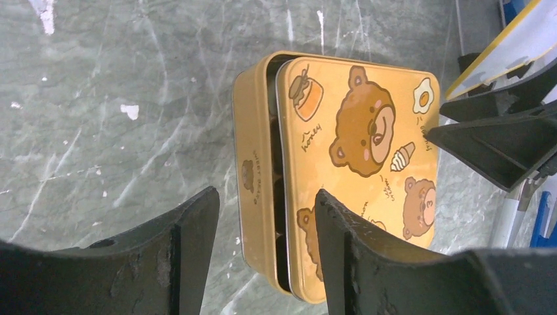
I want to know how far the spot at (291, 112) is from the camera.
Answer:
Looks like 0.194 m.
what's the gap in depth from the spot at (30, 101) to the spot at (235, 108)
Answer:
0.062 m behind.
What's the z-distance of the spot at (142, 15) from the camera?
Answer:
Roughly 0.208 m.
